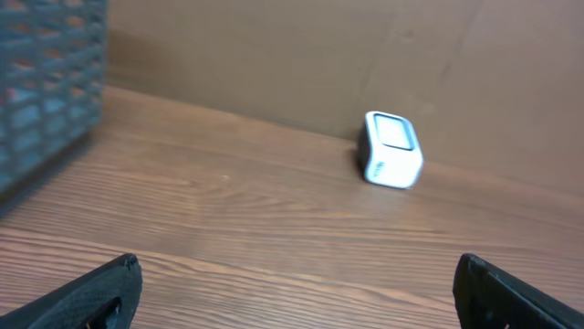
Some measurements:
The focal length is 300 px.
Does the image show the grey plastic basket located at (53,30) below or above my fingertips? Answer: above
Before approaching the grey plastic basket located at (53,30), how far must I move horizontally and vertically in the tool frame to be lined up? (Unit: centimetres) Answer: 21.9 centimetres left; 6.5 centimetres up
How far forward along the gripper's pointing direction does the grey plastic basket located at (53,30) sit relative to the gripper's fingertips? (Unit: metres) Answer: 0.224 metres
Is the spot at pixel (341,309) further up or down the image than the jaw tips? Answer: down
